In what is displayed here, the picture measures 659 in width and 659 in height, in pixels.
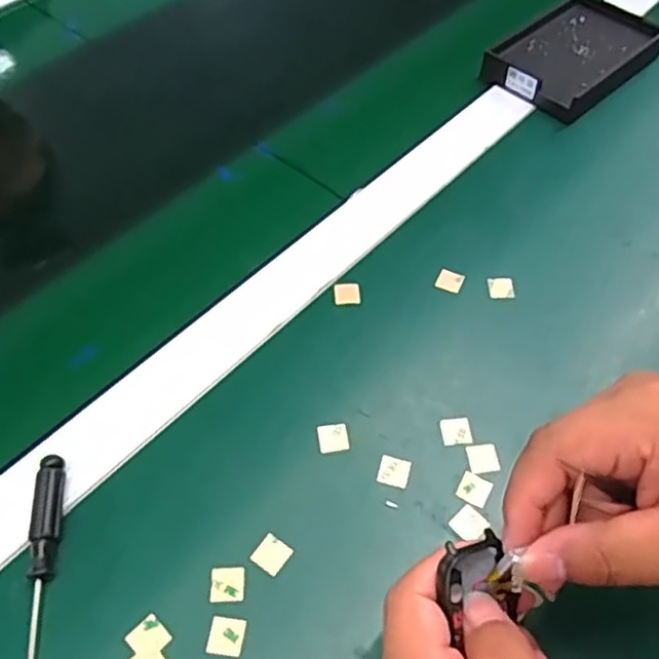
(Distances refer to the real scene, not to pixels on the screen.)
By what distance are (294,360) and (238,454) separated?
0.217 feet

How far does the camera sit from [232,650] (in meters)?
0.31

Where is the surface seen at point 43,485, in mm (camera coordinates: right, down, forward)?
(-141, 77, 341)

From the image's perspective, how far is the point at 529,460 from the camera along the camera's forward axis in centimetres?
25.7

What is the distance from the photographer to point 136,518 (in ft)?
1.11

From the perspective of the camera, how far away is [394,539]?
0.34 metres

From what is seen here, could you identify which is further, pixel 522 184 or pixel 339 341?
pixel 522 184

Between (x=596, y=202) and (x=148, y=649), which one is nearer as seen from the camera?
(x=148, y=649)

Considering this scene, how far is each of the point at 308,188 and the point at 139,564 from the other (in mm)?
279

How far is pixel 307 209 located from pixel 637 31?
33.5cm

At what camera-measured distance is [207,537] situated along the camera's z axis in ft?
1.10

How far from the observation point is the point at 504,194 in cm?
47.3

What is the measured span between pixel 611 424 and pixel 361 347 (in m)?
0.18

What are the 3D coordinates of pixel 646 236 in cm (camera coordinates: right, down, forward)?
(21.4, -6.3, 45.2)

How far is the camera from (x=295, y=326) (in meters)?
0.41

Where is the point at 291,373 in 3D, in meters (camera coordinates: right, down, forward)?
(-0.022, 0.025, 0.391)

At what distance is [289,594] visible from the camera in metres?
0.32

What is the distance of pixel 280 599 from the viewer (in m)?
0.32

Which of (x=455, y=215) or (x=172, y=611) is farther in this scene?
(x=455, y=215)

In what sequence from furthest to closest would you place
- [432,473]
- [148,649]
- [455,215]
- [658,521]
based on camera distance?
[455,215] → [432,473] → [148,649] → [658,521]

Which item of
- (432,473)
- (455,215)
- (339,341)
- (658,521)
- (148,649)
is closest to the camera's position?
(658,521)

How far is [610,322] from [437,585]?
23.1 centimetres

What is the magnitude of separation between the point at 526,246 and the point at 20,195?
3.029 feet
